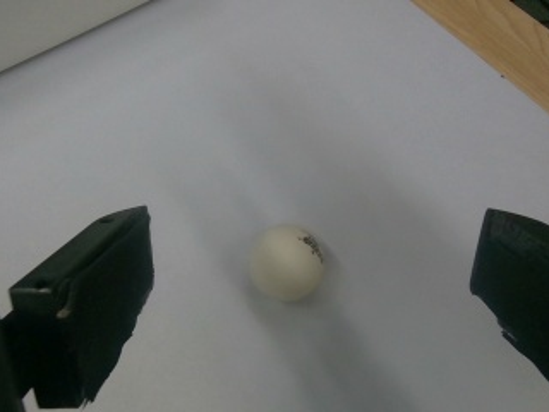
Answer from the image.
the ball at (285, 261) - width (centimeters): 3.7
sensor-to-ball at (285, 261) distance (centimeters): 18.3
